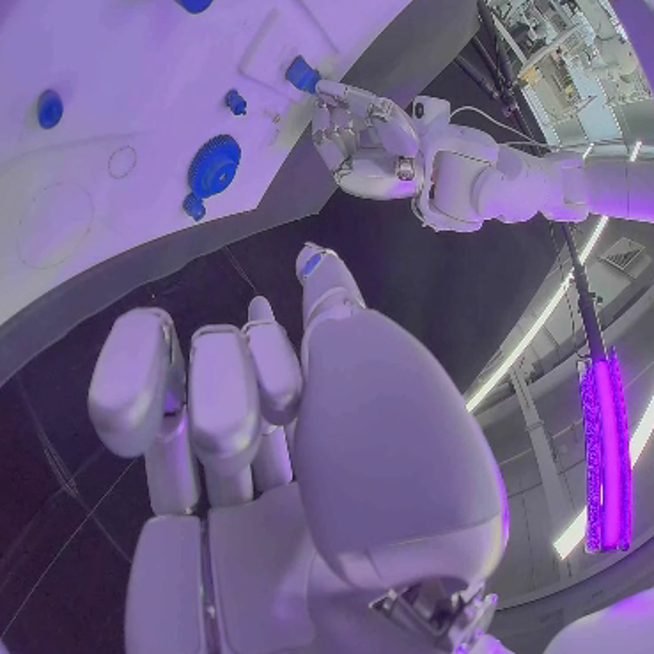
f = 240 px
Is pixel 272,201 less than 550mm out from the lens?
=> Yes
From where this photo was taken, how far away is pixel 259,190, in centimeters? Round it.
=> About 36cm
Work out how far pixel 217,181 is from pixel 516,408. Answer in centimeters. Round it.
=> About 323cm
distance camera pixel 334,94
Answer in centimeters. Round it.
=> About 20cm
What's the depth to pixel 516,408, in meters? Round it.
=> About 2.23m
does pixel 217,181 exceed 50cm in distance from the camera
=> No
